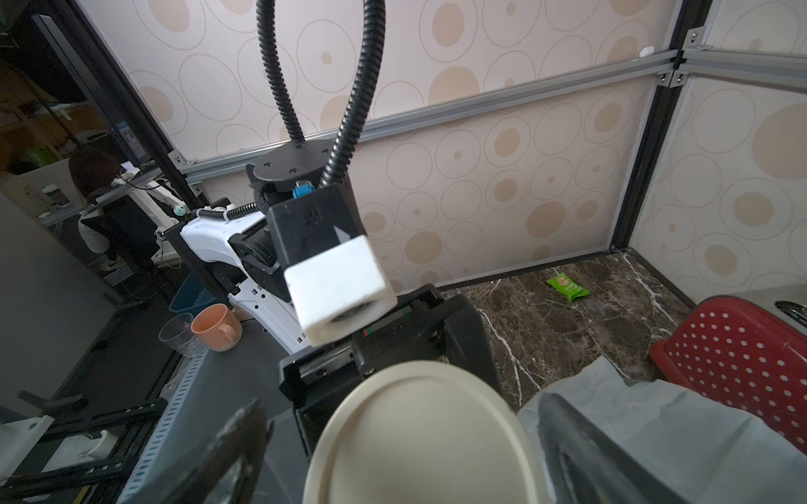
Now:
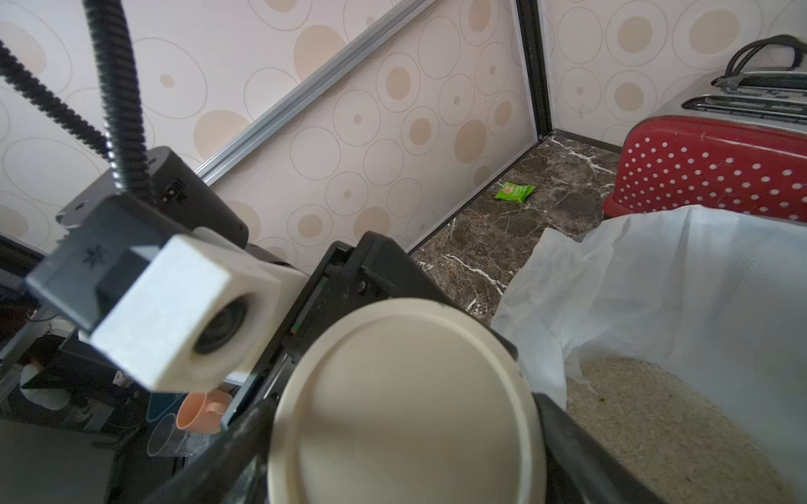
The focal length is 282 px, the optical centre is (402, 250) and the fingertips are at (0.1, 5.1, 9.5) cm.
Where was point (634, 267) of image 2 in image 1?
[671, 437]
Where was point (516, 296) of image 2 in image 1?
[551, 401]
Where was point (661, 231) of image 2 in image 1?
[713, 422]
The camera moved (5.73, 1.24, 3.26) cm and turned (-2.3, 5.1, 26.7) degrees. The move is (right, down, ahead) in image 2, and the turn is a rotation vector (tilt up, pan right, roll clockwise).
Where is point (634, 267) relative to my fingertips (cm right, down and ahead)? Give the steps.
Same point in image 1: (671, 437)
Lens distortion: small, but non-square pixels can throw off triangulation
Depth by eye ~ 23.8 cm
Right of the camera = (x - centre x) * depth / focal length = (634 - 402) * 23.8 / 282 = 19.6 cm
Down from the camera = (y - centre y) * depth / focal length = (267 - 250) * 23.8 / 282 = 1.4 cm
Offset = (right, down, depth) - fingertips = (19.6, 1.4, 23.8) - (0.1, 5.1, 9.5) = (19.5, -3.7, 14.3) cm
Between the fingers? no
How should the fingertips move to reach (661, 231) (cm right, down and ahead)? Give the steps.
Same point in image 1: (713, 422)
Lens distortion: small, but non-square pixels can throw off triangulation
Depth by eye ~ 22.9 cm
Right of the camera = (x - centre x) * depth / focal length = (661 - 402) * 22.9 / 282 = 21.0 cm
Down from the camera = (y - centre y) * depth / focal length = (231 - 250) * 22.9 / 282 = -1.5 cm
Offset = (right, down, depth) - fingertips = (21.0, -1.5, 22.9) - (0.1, 5.1, 9.5) = (20.9, -6.6, 13.4) cm
Between the fingers? no
